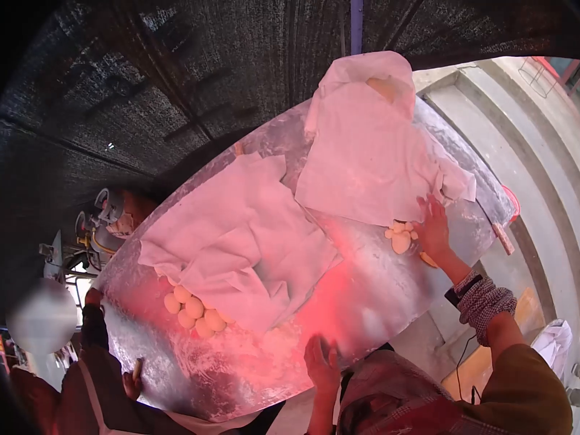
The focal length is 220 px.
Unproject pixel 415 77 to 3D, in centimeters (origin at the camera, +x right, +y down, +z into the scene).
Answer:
(85.5, -102.2, 116.6)

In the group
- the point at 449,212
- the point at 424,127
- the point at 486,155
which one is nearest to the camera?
the point at 449,212

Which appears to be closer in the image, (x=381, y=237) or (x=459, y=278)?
(x=459, y=278)

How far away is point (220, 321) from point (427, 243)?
23.94 inches

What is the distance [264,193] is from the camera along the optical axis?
661 mm

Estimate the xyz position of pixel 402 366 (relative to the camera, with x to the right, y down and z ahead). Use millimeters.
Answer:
(329, 448, 494)

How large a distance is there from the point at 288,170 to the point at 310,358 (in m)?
0.536

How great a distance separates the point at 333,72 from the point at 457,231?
0.620 meters

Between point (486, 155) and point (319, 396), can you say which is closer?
point (319, 396)

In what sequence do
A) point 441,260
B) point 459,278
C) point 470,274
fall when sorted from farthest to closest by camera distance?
1. point 441,260
2. point 459,278
3. point 470,274

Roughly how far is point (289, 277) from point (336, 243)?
16.1 centimetres

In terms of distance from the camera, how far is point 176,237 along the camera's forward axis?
68.0cm

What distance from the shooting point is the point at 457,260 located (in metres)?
0.384

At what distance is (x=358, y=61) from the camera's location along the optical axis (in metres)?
0.549

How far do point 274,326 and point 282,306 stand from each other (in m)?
0.080

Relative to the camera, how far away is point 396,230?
1.794 feet

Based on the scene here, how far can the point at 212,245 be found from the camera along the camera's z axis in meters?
0.630

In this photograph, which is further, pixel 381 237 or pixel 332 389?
pixel 381 237

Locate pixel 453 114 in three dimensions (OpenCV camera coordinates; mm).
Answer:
(1065, -727, 1075)

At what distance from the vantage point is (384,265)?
21.34 inches

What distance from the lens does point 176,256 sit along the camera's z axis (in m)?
0.645

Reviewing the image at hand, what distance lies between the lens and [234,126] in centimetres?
118.5

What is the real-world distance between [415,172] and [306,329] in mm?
531
